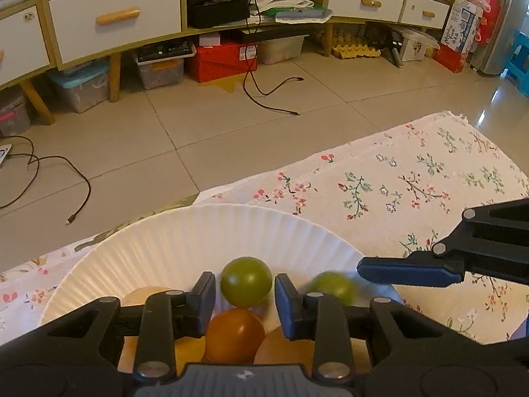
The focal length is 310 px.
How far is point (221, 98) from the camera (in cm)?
90.3
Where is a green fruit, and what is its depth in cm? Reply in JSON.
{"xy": [245, 280], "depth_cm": 14.8}
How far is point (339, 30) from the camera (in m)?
1.177
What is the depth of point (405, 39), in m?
1.167
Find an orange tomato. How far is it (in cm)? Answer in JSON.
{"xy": [234, 334], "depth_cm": 14.7}
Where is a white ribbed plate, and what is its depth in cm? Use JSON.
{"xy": [168, 248], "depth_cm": 17.8}
